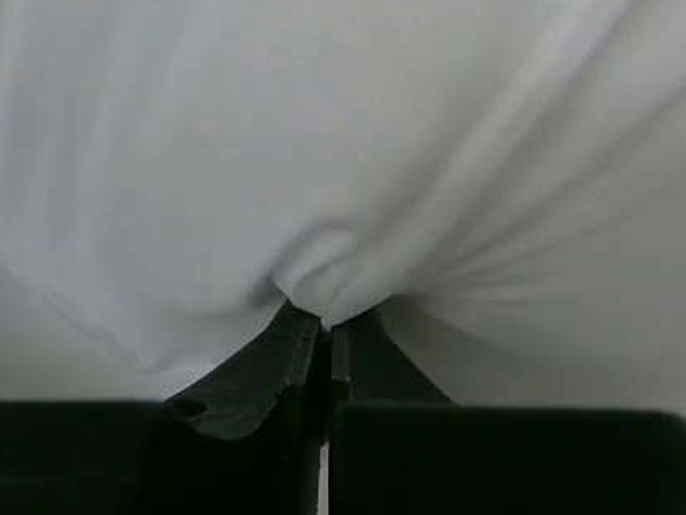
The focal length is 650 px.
which nearer point [125, 41] or point [288, 405] = point [288, 405]
depth at point [370, 9] = 12.8 centimetres
point [534, 143] camera distance = 12.8 centimetres
point [473, 169] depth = 12.7 centimetres
point [297, 274] distance from lens = 13.8 centimetres
depth reading for point [588, 273] = 14.9 centimetres
estimated 3D distance, point [370, 9] to point [588, 273] = 7.8 centimetres
